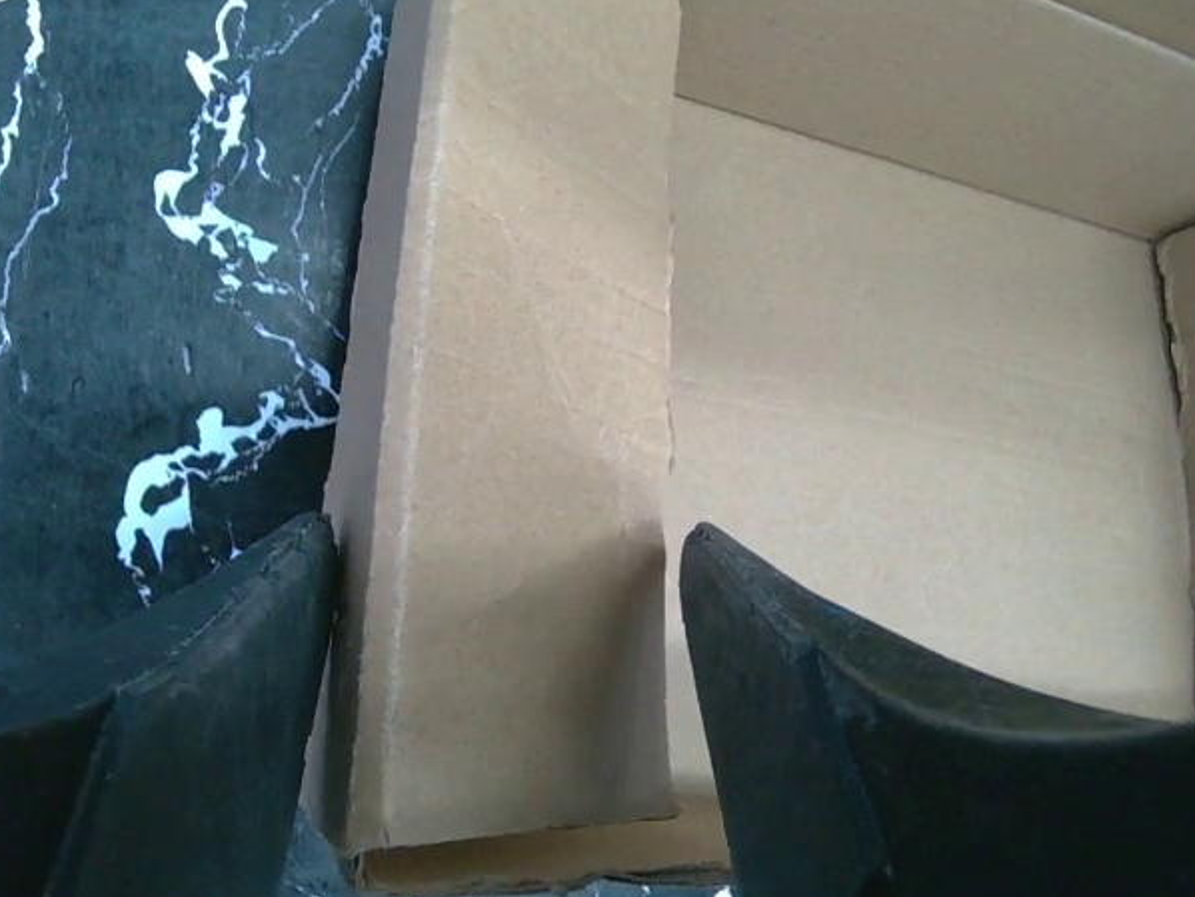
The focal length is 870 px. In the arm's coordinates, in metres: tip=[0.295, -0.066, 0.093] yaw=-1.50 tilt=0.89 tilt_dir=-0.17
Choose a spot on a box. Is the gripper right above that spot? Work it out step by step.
Box: pixel (1020, 196)
Where the gripper would land: (506, 538)
Offset right in the picture ≈ 0.188 m
Offset up in the picture ≈ 0.091 m
Picture right, in the arm's axes = (cos(yaw), sin(yaw)) = (cos(-1.50), sin(-1.50)) = (0.071, -0.997)
Picture up, in the arm's axes = (-sin(yaw), cos(yaw)) = (0.997, 0.071)
Move = offset right · picture right + offset up · picture up = 0.188 · (0.071, -0.997) + 0.091 · (0.997, 0.071) = (0.104, -0.181) m
Target = tip + move = (0.295, -0.066) + (0.104, -0.181) = (0.399, -0.247) m
Distance to move = √(0.104² + (-0.181)²) = 0.209 m
Lined up (within 0.02 m)? 0.209 ≥ 0.02, so no
